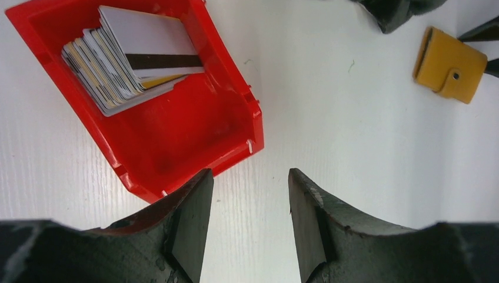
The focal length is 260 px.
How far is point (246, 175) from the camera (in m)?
0.29
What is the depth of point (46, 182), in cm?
23.9
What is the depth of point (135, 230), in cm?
6.5
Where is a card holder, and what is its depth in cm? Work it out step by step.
Position in the image: (451, 64)
Edges: (435, 92), (460, 41)
Size in pixels = sqrt((460 - 435)**2 + (92 - 41)**2) = 57 px
Physical size ~ 7.6 cm
Depth = focal length * physical size / size in pixels = 260 * 7.6 / 57 = 34.7 cm
